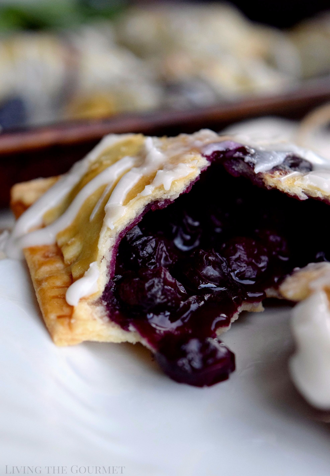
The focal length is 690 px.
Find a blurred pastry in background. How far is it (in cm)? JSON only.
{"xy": [209, 49], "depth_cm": 30.6}
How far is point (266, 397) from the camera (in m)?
0.110
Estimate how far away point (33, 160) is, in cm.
16.4
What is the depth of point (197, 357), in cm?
10.8
